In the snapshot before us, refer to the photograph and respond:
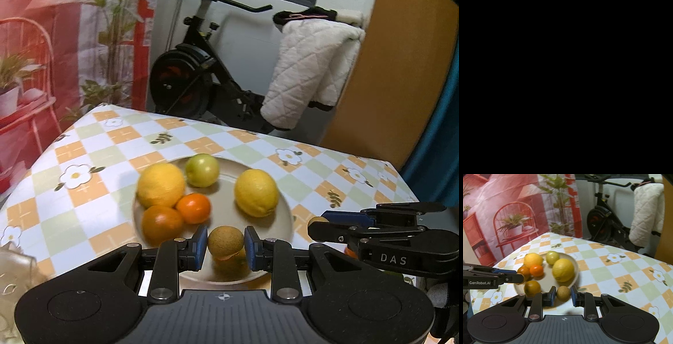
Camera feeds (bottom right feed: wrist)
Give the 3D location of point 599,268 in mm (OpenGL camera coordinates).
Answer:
(108, -8, -282)

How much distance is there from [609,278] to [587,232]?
4.588 ft

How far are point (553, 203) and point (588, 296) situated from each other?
0.96m

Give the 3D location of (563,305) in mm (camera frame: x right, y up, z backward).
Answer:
(-1, -90, -209)

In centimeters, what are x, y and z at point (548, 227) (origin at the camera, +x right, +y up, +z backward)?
(-15.3, 38.8, -92.6)

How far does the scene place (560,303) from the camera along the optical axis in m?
0.21

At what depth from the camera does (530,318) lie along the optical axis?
56 mm

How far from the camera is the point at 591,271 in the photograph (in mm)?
279

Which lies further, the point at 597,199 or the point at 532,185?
the point at 597,199

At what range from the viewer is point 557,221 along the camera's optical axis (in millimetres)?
930

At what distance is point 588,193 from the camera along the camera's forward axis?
1134 millimetres

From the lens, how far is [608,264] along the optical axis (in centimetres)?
28.8

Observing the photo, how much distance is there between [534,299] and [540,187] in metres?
0.96

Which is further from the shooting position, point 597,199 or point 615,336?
point 597,199

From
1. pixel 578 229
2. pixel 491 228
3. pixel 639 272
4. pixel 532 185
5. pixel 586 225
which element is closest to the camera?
pixel 639 272

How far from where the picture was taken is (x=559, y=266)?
234 millimetres

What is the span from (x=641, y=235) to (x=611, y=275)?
1.636 ft

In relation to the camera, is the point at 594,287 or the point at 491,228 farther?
the point at 491,228

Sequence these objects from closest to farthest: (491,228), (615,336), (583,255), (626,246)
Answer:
1. (615,336)
2. (583,255)
3. (491,228)
4. (626,246)

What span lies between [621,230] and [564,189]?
0.67 metres

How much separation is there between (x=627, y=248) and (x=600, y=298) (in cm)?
100.3

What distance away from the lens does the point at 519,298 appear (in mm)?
78

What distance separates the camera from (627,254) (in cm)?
31.0
